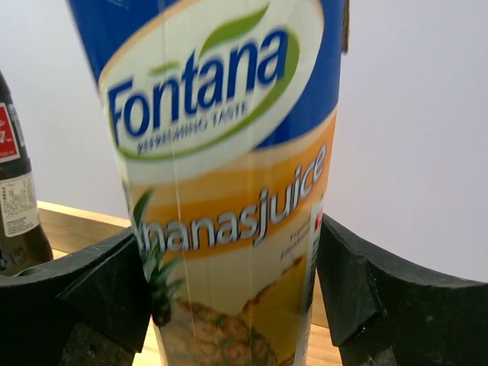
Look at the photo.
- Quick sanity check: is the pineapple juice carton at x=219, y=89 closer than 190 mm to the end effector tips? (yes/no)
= yes
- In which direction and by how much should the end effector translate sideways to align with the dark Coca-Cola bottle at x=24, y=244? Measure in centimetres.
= 19.8 left
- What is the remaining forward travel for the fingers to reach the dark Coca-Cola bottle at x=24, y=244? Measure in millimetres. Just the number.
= 45
